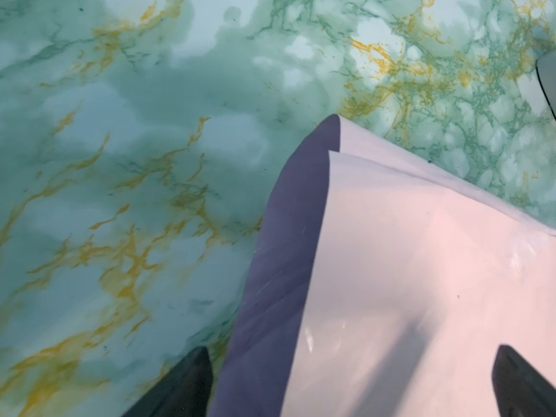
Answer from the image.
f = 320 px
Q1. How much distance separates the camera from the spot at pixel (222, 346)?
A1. 0.160 metres.

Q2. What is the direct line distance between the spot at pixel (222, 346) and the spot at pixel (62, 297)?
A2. 0.063 metres.

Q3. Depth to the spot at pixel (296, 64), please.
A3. 0.188 metres.

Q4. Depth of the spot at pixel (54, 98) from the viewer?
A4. 0.151 metres.

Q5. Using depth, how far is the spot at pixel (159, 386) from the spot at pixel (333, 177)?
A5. 0.066 metres.

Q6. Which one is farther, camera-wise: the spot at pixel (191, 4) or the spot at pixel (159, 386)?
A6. The spot at pixel (191, 4).

